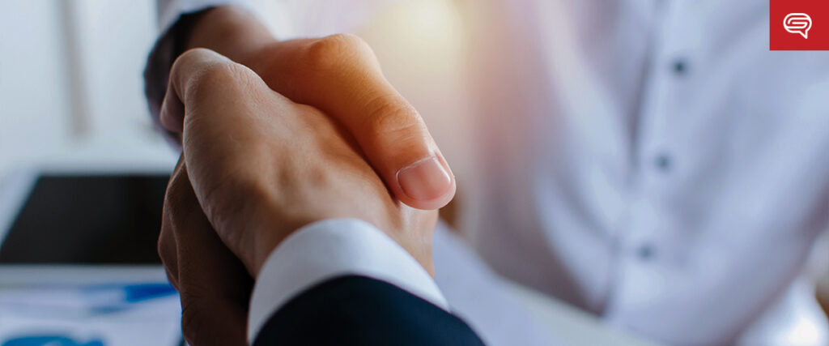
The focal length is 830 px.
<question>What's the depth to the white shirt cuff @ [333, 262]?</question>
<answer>30.3 centimeters</answer>
